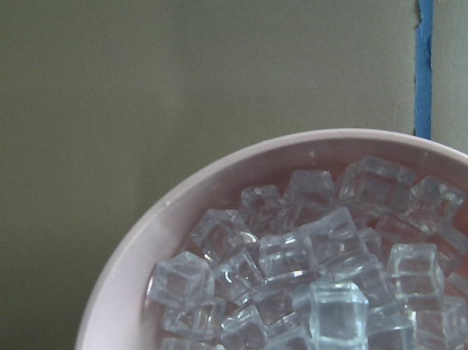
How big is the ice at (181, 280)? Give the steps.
Actual size ~ 3.0 cm
Opposite edges: (153, 271), (213, 291)
Size in pixels = sqrt((213 - 153)**2 + (291 - 271)**2) = 63 px
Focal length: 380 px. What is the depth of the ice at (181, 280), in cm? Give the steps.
Distance = focal length * actual size / size in pixels = 380 * 3.0 / 63 = 18.1 cm
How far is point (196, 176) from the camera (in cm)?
13.4
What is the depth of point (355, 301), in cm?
15.2
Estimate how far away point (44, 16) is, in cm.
22.7
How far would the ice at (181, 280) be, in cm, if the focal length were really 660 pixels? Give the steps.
Distance = focal length * actual size / size in pixels = 660 * 3.0 / 63 = 31.4 cm
